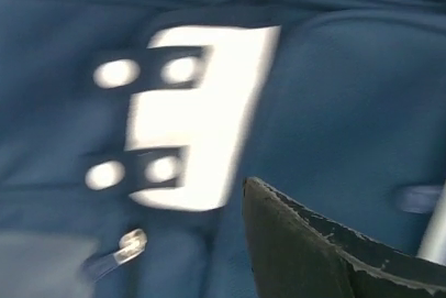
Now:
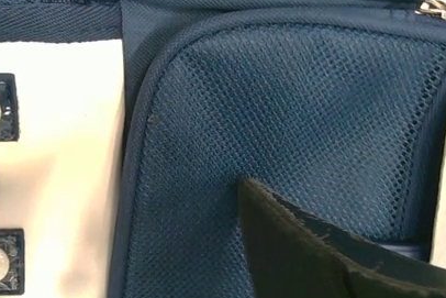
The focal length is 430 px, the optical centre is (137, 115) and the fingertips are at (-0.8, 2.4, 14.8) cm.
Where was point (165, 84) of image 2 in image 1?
[296, 51]
